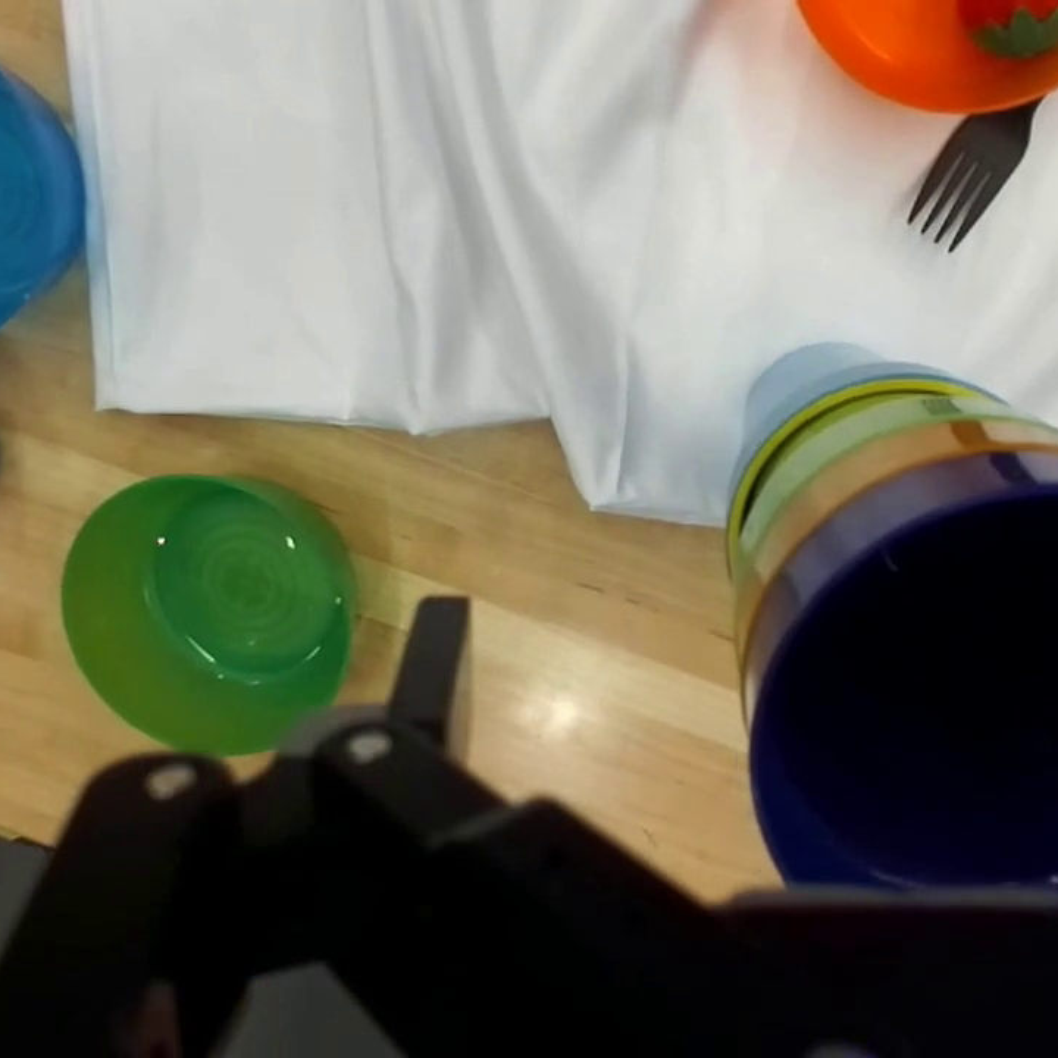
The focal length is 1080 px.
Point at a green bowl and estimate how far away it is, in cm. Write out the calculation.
Pixel: (210, 582)
Endpoints: (62, 606), (351, 624)
Size in pixels = sqrt((351 - 62)^2 + (624 - 606)^2) = 290 px
Physical size: about 11.4 cm
Distance from the camera = focal length * physical size / size in pixels = 1080 * 11.4 / 290 = 42.5 cm
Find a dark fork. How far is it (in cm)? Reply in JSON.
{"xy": [980, 156], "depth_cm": 38.4}
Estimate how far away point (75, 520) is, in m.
0.472
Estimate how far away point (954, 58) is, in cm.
36.3
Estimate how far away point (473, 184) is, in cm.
39.3
